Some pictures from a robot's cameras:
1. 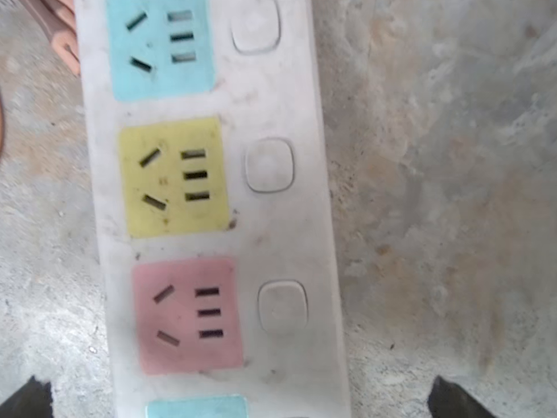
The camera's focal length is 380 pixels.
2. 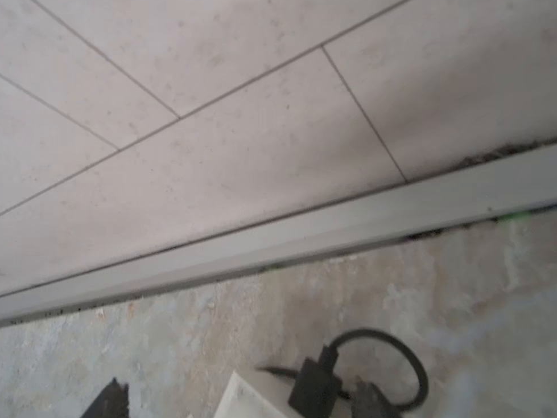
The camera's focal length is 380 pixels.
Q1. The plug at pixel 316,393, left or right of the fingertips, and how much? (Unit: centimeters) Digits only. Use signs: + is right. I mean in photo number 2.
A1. +2.9

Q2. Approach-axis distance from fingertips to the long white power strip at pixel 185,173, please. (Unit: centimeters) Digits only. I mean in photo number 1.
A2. 5.2

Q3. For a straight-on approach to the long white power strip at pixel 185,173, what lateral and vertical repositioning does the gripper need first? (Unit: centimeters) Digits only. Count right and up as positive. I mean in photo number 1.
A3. [-1.6, +3.5]

